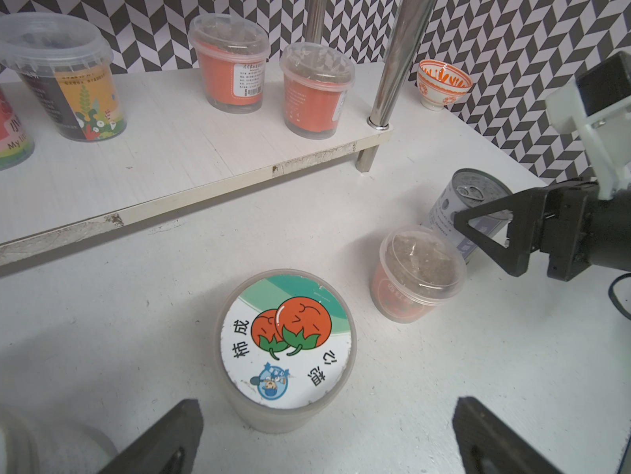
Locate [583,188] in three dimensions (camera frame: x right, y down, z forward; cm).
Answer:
(19.7, -3.4, 19.8)

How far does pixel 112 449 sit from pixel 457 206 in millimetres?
339

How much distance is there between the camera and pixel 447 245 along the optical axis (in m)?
0.254

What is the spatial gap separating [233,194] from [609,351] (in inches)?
18.41

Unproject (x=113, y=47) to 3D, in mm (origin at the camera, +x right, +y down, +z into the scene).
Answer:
(-297, -258, 408)

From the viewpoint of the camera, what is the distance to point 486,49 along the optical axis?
58.3 cm

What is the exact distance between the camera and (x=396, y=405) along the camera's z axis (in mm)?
217

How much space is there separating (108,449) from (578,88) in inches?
15.81

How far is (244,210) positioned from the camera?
0.317m

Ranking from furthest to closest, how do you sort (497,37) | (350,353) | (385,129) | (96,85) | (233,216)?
(497,37), (385,129), (233,216), (96,85), (350,353)

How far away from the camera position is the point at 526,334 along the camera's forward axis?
285 mm

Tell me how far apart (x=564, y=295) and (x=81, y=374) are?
50.9 cm

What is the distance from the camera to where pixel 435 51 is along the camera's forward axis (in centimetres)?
66.4

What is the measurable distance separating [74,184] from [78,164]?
0.024 m

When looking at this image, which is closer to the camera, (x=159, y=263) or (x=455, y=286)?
(x=455, y=286)

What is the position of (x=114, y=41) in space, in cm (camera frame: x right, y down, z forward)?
(-29.3, -26.4, 40.4)

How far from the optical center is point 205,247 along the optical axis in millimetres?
276

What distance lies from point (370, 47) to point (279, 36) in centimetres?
26.6

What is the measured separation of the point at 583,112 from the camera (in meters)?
0.198

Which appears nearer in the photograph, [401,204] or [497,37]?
[401,204]

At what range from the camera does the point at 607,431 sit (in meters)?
0.236

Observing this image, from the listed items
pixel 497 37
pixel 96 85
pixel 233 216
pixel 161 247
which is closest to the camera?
pixel 96 85
